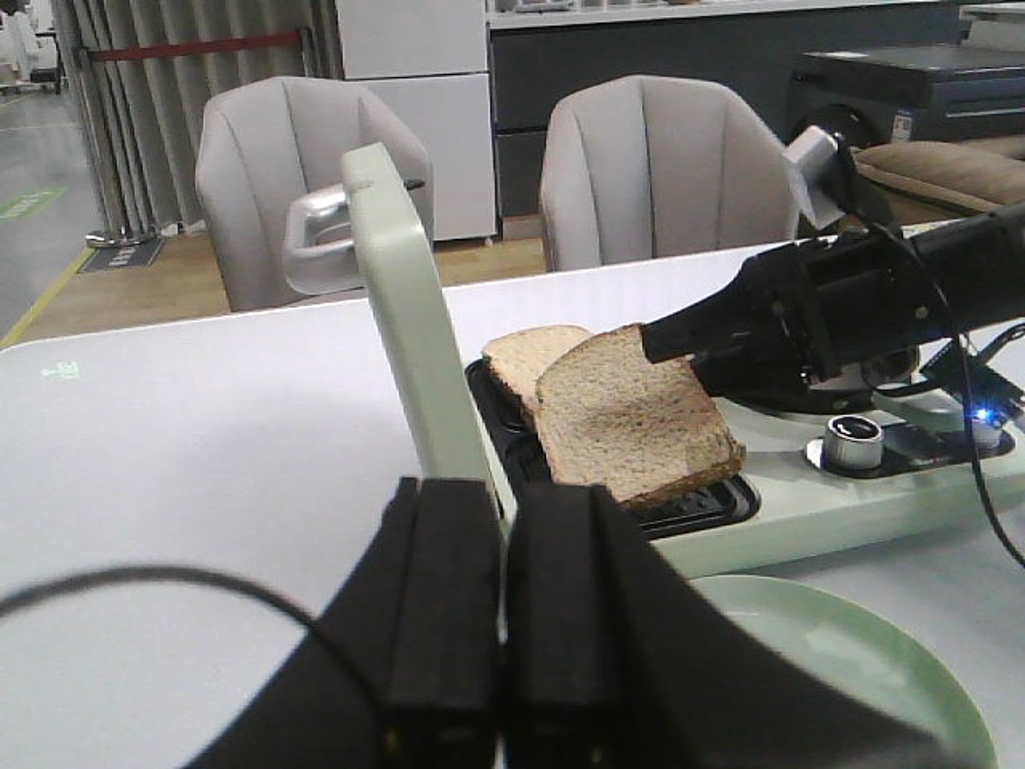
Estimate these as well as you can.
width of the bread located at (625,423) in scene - 10.1 centimeters.
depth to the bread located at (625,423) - 46.5 centimeters.
